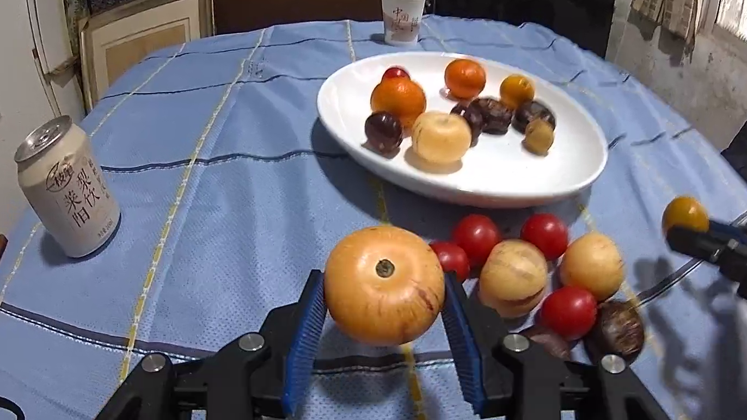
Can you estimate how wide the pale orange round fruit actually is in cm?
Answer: 3.9
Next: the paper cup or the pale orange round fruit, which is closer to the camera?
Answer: pale orange round fruit
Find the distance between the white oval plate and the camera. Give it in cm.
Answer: 24.6
